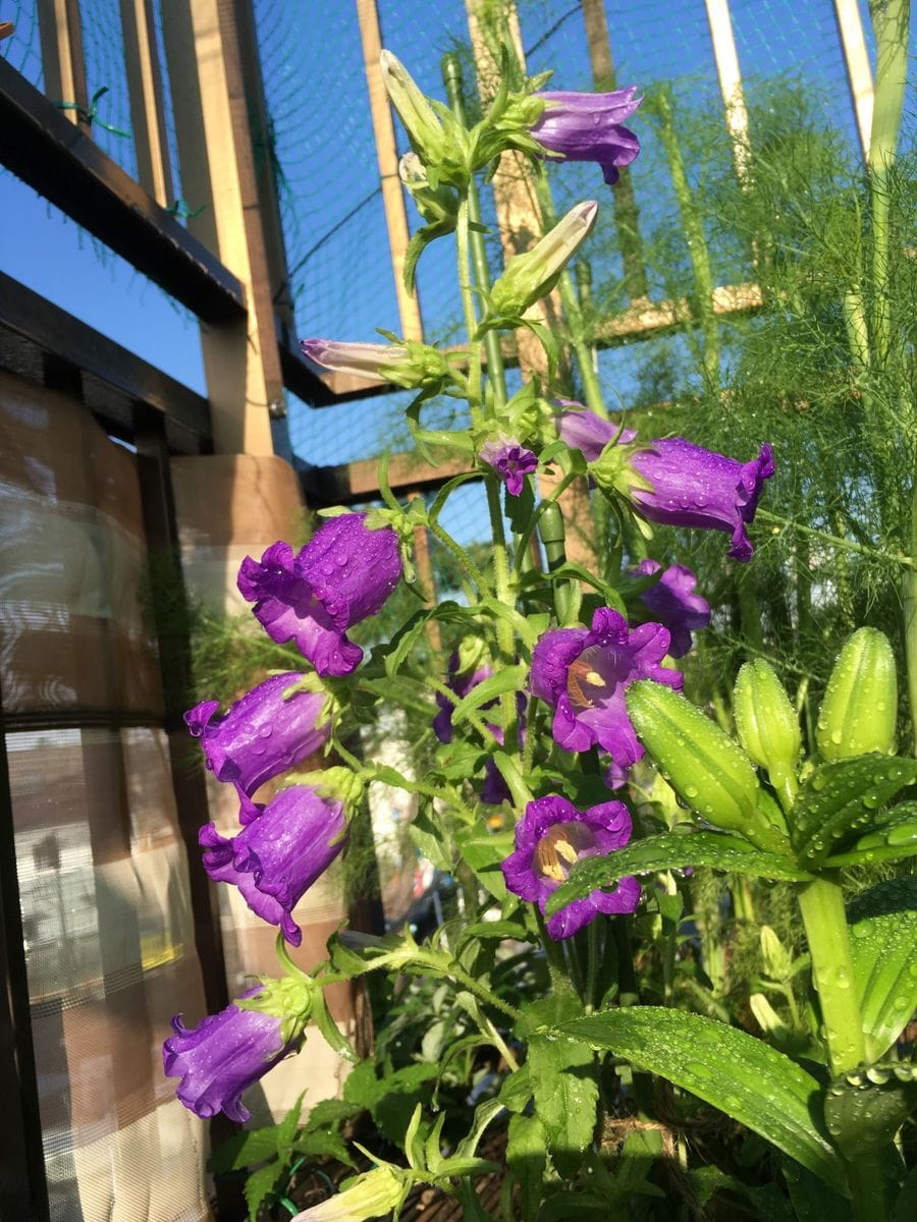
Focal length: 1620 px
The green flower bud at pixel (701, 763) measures 17 mm across.
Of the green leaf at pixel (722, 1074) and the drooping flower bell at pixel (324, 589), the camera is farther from the drooping flower bell.
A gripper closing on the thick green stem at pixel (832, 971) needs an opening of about 9 mm.
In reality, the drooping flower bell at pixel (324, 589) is 47 mm wide.
